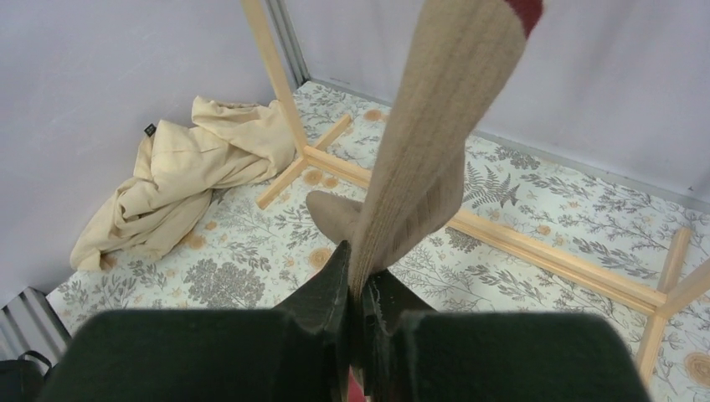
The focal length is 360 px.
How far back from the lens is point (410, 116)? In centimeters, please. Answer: approximately 8.9 cm
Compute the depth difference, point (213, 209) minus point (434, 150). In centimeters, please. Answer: approximately 60.2 cm
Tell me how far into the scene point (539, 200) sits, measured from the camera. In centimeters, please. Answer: approximately 58.1 cm
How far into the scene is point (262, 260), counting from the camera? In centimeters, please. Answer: approximately 60.4 cm
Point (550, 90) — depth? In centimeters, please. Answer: approximately 57.2 cm
